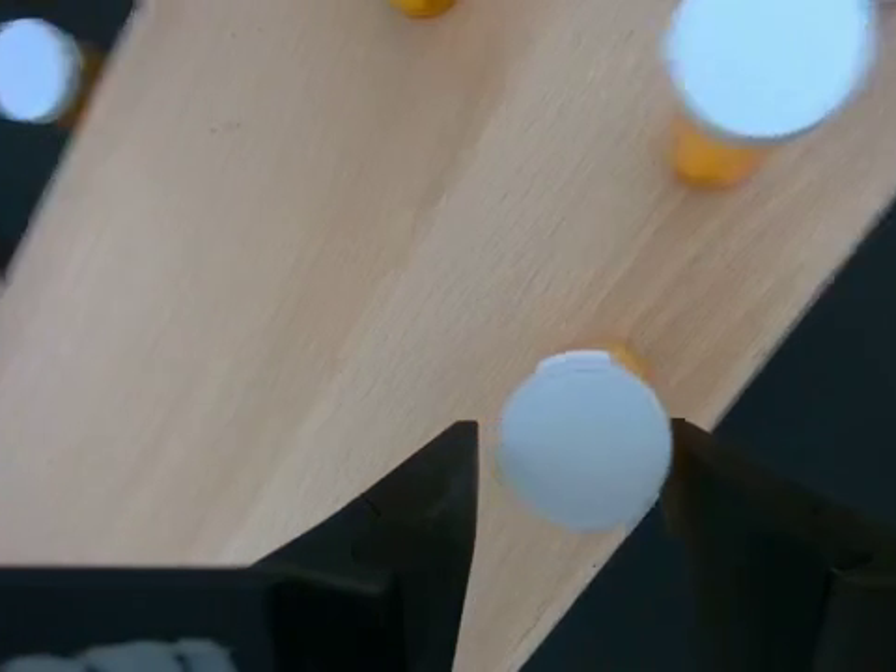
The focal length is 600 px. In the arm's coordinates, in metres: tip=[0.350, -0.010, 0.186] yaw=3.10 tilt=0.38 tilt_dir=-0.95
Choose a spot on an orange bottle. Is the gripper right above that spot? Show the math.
Orange bottle: pixel (585, 439)
Spot straight below the gripper: (567, 440)
Error right in the picture ≈ 0.006 m
Error up in the picture ≈ 0.005 m
Picture right, in the arm's axes = (cos(yaw), sin(yaw)) = (cos(3.10), sin(3.10)) = (-0.999, 0.042)
Picture up, in the arm's axes = (-sin(yaw), cos(yaw)) = (-0.042, -0.999)
Move = error right × picture right + error up × picture up = 0.006 × (-0.999, 0.042) + 0.005 × (-0.042, -0.999) = (-0.006, -0.005) m
New position = tip + move = (0.350, -0.010) + (-0.006, -0.005) = (0.344, -0.015) m
Distance to move = √((-0.006)² + (-0.005)²) = 0.008 m
Lined up (within 0.02 m)? 0.008 < 0.02, so yes
